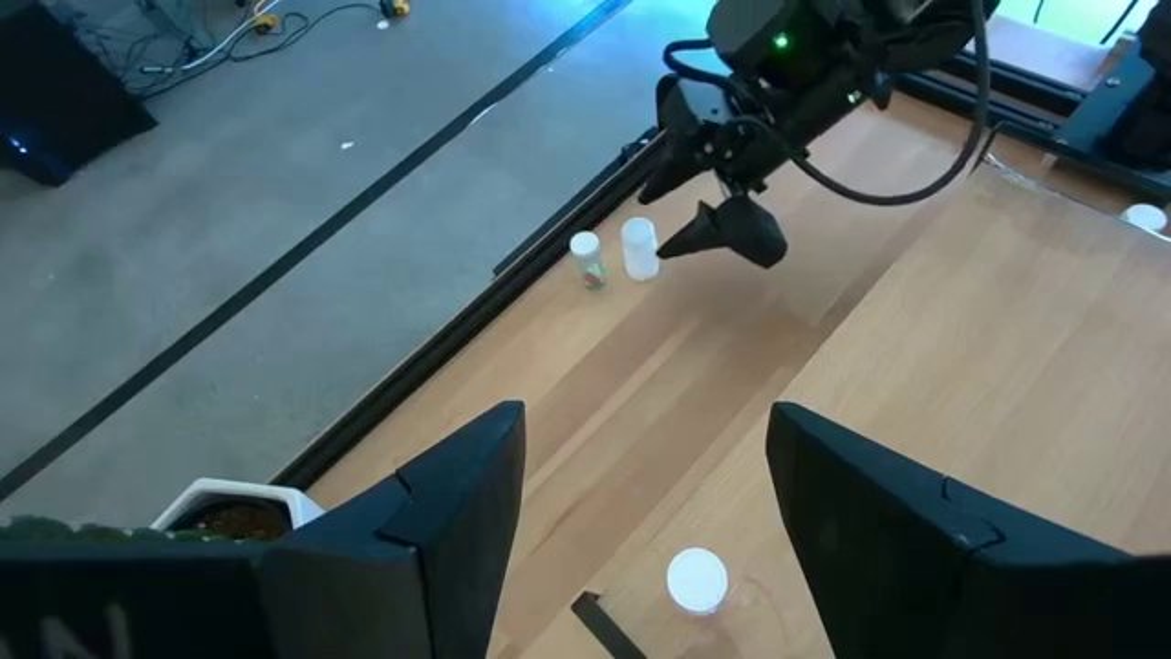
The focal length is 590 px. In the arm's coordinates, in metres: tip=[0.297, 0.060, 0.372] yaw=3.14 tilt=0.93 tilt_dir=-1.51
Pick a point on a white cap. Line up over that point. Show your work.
White cap: pixel (698, 573)
Spot straight below the gripper: (655, 618)
Gap right in the picture ~ 0.020 m
Gap up in the picture ~ 0.009 m
Picture right, in the arm's axes = (cos(yaw), sin(yaw)) = (cos(3.14), sin(3.14)) = (-1.000, 0.002)
Picture up, in the arm's axes = (-sin(yaw), cos(yaw)) = (-0.002, -1.000)
Move = gap right * picture right + gap up * picture up = 0.020 * (-1.000, 0.002) + 0.009 * (-0.002, -1.000) = (-0.020, -0.009) m
Target = tip + move = (0.297, 0.060) + (-0.020, -0.009) = (0.277, 0.051) m
Length of the move = sqrt((-0.020)**2 + (-0.009)**2) = 0.022 m
Lined up already (within 0.02 m)? 0.022 >= 0.02, so no
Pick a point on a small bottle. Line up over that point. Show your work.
Small bottle: pixel (641, 240)
Spot straight below the gripper: (655, 618)
Gap right in the picture ~ 0.006 m, ignoring height (the point only appears left of the landing spot because of the viewpoint)
Gap up in the picture ~ 0.325 m
Picture right, in the arm's axes = (cos(yaw), sin(yaw)) = (cos(3.14), sin(3.14)) = (-1.000, 0.002)
Picture up, in the arm's axes = (-sin(yaw), cos(yaw)) = (-0.002, -1.000)
Move = gap right * picture right + gap up * picture up = 0.006 * (-1.000, 0.002) + 0.325 * (-0.002, -1.000) = (-0.007, -0.325) m
Target = tip + move = (0.297, 0.060) + (-0.007, -0.325) = (0.290, -0.265) m
Length of the move = sqrt((-0.007)**2 + (-0.325)**2) = 0.325 m
Lined up already (within 0.02 m)? 0.325 >= 0.02, so no
